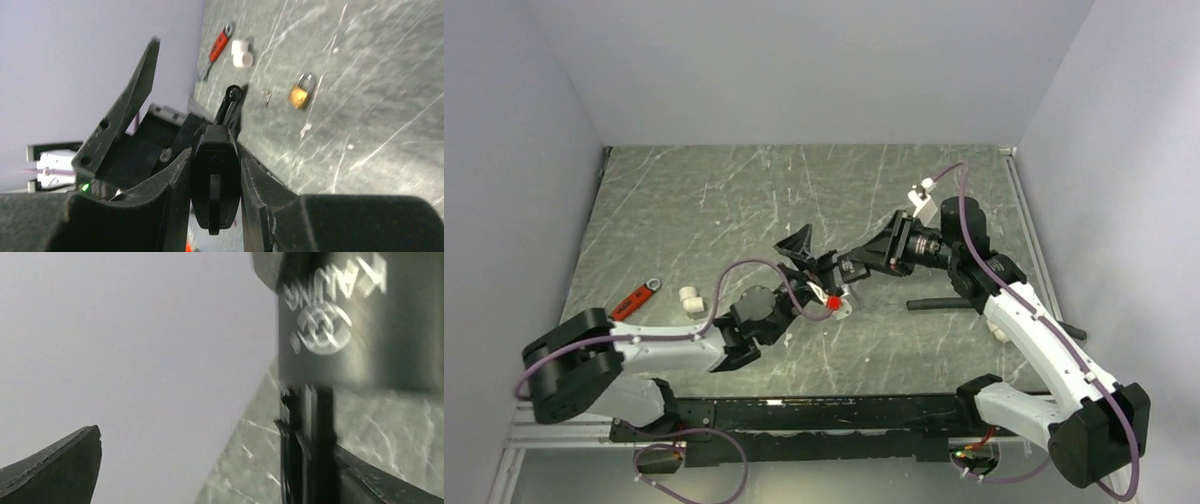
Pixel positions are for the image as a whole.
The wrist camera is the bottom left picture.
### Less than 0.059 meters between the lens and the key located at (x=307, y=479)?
no

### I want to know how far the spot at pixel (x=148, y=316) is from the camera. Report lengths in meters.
about 0.610 meters

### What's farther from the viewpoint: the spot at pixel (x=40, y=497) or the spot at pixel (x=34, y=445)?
the spot at pixel (x=34, y=445)

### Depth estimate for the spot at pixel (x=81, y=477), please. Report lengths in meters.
about 0.127 meters

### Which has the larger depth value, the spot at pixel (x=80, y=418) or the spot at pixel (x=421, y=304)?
the spot at pixel (x=80, y=418)

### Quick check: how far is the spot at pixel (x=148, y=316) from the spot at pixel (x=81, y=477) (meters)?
about 0.504 meters

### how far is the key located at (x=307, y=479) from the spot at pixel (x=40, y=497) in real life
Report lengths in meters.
about 0.067 meters

